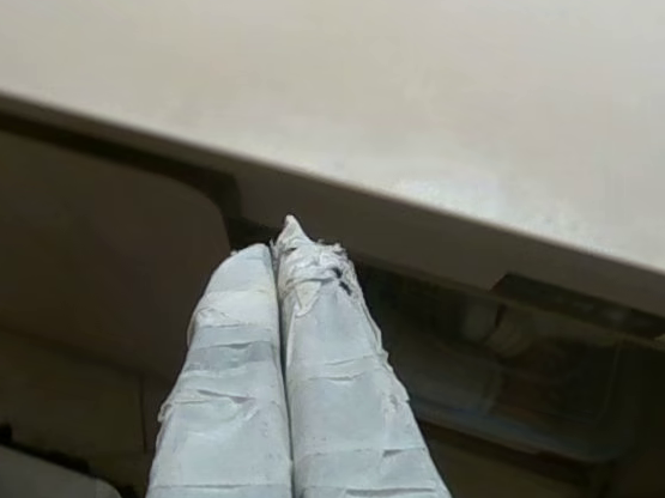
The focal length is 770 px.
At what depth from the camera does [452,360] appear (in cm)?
83.8

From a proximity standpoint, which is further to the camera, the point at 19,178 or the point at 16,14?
the point at 19,178

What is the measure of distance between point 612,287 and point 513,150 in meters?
0.077

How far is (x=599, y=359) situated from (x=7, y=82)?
0.739 metres

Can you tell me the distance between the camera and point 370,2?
258 millimetres

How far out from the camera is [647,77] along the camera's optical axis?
25.4 cm

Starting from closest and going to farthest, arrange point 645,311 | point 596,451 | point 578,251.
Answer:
point 578,251
point 645,311
point 596,451

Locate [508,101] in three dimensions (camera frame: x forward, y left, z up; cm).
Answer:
(24.9, -5.1, 4.4)

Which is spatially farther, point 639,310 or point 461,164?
point 639,310

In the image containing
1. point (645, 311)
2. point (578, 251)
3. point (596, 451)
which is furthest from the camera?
point (596, 451)

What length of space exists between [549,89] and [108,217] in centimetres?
20.1

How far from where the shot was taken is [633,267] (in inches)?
9.32

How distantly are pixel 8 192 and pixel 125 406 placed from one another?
846 millimetres

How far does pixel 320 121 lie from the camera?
24.5 centimetres

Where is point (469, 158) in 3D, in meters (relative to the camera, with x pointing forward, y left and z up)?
(0.243, -0.039, 0.027)

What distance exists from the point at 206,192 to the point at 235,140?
1.92 inches

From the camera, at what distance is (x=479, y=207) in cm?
23.8

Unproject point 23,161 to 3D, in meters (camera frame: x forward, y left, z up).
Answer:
(0.308, 0.129, 0.037)

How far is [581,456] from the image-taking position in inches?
33.75

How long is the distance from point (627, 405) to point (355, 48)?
71.9cm

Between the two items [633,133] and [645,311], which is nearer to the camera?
[633,133]

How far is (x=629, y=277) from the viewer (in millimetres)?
242

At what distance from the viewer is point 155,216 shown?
1.085ft
